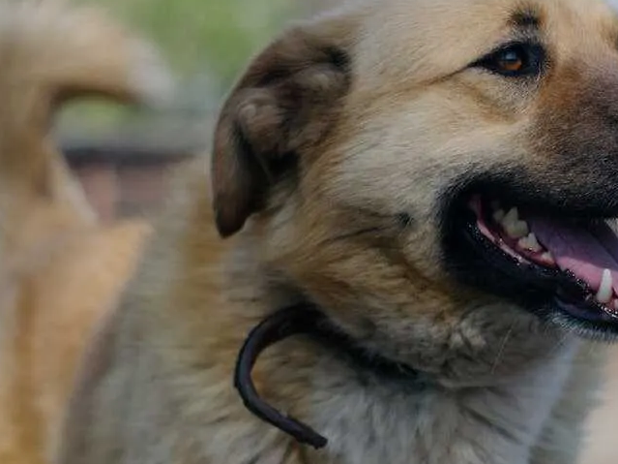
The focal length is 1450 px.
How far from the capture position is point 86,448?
118 inches

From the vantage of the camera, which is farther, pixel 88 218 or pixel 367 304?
pixel 88 218

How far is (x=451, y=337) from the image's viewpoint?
2576 mm

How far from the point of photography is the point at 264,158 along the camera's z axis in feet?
8.75

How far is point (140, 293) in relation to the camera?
2923 mm

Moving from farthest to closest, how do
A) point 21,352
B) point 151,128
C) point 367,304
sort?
point 151,128, point 21,352, point 367,304

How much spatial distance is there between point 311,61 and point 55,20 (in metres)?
1.46

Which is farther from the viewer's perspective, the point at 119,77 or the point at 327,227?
the point at 119,77

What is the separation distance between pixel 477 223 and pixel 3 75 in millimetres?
1867

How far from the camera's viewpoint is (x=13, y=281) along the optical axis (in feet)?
12.5

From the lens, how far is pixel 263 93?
2.66 metres

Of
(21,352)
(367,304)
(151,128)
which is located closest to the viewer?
(367,304)

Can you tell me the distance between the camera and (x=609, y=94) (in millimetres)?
2529

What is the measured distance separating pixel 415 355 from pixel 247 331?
319 millimetres

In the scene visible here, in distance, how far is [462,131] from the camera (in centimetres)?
256

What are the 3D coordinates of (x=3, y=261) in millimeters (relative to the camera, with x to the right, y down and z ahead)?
(-829, 81, 4034)

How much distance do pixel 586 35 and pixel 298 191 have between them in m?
0.62

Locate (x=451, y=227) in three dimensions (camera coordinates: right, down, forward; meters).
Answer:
(0.25, -0.01, 2.55)

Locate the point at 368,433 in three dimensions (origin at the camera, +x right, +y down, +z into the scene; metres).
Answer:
(0.11, 0.36, 2.60)

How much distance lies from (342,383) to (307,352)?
89 millimetres

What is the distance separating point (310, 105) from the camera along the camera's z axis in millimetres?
2713

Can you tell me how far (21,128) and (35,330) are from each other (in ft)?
2.37

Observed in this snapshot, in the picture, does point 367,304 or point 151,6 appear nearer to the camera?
point 367,304
